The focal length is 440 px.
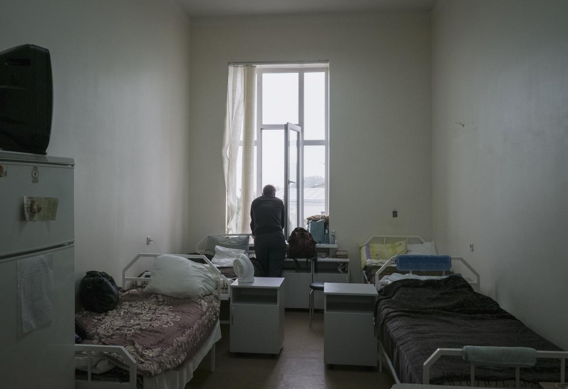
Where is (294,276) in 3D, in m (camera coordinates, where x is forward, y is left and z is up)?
(5.64, -0.13, -1.06)

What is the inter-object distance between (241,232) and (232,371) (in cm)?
285

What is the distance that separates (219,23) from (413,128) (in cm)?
317

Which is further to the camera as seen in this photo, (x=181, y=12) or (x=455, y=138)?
(x=181, y=12)

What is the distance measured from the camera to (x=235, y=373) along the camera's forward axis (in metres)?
3.63

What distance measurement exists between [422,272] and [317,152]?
8.15ft

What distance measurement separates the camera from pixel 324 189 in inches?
258

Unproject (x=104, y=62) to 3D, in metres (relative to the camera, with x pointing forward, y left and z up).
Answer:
(3.79, 1.57, 1.15)

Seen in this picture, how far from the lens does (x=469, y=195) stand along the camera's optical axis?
4543 mm

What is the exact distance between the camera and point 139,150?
452cm

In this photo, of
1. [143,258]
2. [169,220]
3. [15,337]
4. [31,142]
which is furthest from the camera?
[169,220]

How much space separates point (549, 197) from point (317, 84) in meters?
4.19

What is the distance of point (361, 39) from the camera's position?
617 centimetres

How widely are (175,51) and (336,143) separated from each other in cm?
249

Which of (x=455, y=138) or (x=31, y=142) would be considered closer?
(x=31, y=142)

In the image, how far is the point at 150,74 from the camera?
4848mm

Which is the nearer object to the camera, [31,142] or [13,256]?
[13,256]

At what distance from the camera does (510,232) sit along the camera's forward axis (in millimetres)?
3539

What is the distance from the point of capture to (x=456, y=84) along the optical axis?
16.3ft

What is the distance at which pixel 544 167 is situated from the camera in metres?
3.02

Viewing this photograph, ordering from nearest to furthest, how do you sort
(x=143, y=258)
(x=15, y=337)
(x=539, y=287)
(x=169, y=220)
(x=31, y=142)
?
(x=15, y=337)
(x=31, y=142)
(x=539, y=287)
(x=143, y=258)
(x=169, y=220)

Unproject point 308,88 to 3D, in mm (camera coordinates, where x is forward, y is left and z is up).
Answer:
(6578, -366, 1604)

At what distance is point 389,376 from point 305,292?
216cm
